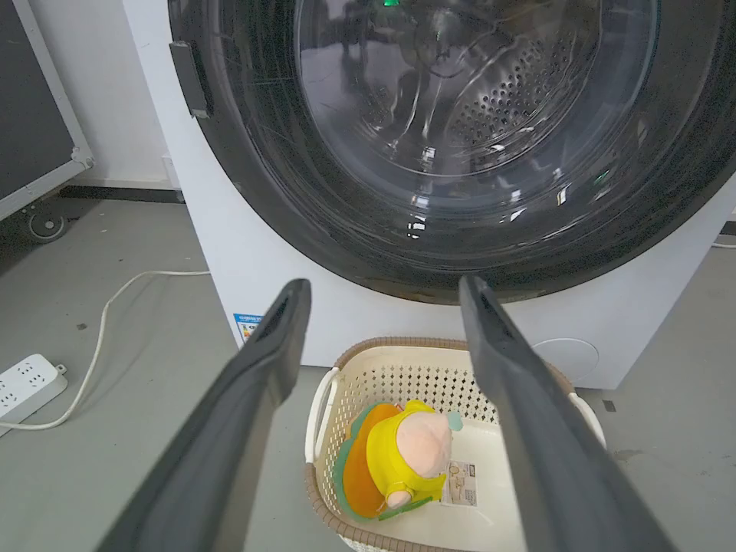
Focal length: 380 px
### Camera distance of the washing machine door @ 445,154? In cm, please. Leave out the unit.
40.0

### So how far away from us is the spot at 323,182 in this picture? In cm, please. Leave out the unit.
38.5

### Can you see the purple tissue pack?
No.

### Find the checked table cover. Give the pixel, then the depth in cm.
Not found.

